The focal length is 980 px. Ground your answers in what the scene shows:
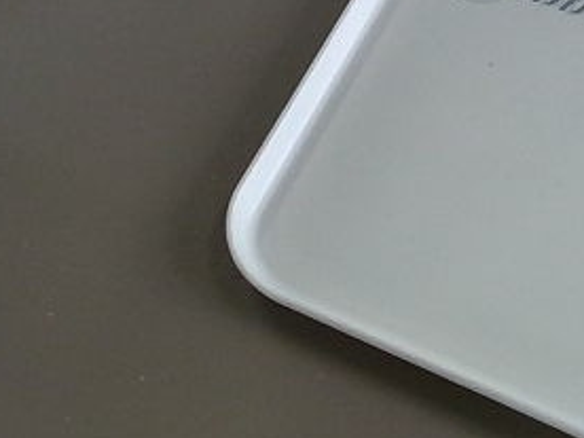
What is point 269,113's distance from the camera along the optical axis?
395 millimetres

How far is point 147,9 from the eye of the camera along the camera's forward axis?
42.6 cm

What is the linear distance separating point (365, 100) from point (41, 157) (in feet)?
0.435

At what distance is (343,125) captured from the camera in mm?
387

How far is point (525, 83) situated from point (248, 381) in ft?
0.526

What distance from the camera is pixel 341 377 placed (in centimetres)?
34.3

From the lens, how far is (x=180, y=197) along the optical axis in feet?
1.254

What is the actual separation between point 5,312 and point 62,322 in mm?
23

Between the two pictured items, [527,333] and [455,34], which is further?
[455,34]

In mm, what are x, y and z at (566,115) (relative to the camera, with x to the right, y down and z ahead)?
(107, -40, 378)

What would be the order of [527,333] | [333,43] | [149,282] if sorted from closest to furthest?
[527,333], [149,282], [333,43]

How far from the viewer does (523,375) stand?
334 millimetres

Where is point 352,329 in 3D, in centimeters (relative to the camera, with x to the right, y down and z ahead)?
(2.1, 3.8, 34.0)

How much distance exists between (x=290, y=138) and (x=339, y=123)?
0.070 feet

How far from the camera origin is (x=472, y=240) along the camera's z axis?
0.359 metres

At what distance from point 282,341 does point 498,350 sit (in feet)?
0.250

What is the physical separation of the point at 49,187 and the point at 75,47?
68 millimetres

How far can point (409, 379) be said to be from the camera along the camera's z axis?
0.340m

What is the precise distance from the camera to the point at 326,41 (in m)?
0.391

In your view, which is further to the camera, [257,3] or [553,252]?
[257,3]

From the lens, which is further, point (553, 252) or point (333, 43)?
point (333, 43)

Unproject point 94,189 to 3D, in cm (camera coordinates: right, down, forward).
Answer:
(-7.8, -1.2, 38.8)

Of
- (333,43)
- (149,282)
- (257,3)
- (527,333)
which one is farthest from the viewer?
(257,3)
